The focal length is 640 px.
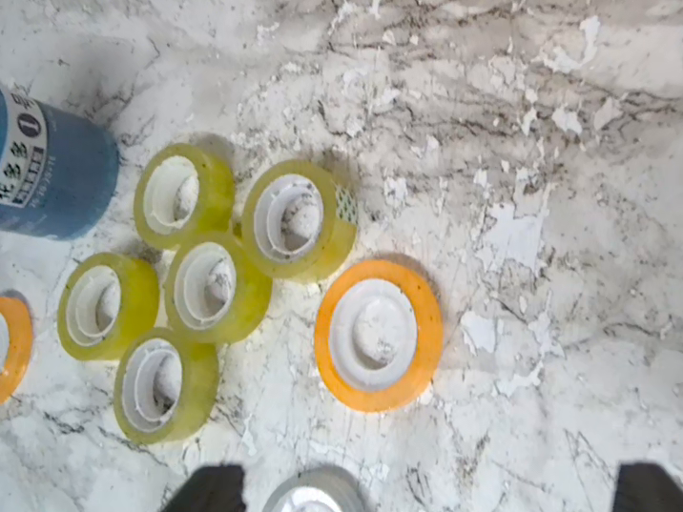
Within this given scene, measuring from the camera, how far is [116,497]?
1.074 ft

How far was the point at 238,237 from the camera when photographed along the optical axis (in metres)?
0.308

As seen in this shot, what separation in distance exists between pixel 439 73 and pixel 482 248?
74mm

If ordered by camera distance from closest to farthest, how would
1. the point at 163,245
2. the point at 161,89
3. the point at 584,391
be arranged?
the point at 584,391 → the point at 163,245 → the point at 161,89

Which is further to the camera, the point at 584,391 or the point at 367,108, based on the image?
the point at 367,108

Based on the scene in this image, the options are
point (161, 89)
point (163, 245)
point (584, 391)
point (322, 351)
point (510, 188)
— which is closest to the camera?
point (584, 391)

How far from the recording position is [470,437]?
0.796 feet

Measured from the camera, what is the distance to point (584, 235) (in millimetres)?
228

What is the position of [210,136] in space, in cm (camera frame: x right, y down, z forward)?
(-6.5, -5.9, 33.1)

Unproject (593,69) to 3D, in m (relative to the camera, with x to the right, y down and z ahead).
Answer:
(0.099, -0.068, 0.233)

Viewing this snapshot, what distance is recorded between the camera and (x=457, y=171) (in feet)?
0.844

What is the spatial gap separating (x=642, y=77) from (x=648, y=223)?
0.052 m

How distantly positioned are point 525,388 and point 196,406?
0.143 meters

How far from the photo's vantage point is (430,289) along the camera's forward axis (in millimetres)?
256

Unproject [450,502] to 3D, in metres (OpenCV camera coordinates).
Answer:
(0.041, 0.080, 0.243)

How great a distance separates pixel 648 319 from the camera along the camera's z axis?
215mm

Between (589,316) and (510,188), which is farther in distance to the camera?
(510,188)

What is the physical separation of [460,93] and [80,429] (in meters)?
0.240

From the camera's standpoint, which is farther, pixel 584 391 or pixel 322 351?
pixel 322 351

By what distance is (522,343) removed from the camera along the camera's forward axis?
9.30 inches

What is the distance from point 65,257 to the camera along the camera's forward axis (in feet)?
1.222

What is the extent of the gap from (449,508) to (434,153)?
0.408 feet

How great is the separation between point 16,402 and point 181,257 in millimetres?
138
